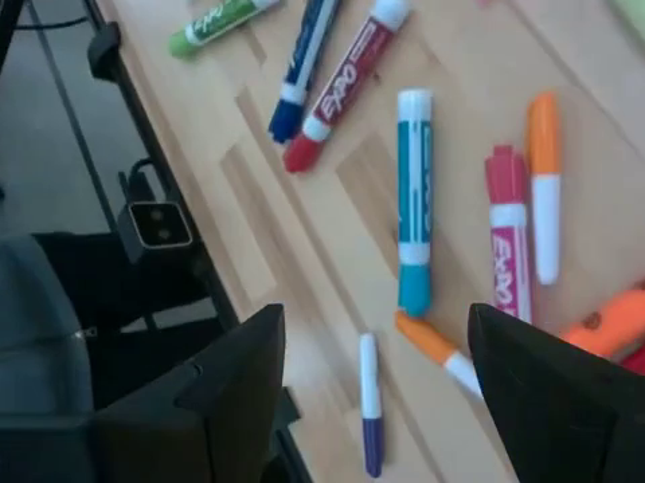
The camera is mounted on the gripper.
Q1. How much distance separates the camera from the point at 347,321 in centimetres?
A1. 28.3

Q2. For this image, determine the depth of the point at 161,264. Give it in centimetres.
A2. 34.8

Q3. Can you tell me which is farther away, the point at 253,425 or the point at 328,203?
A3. point at 328,203

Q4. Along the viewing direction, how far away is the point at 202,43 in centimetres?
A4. 34.4

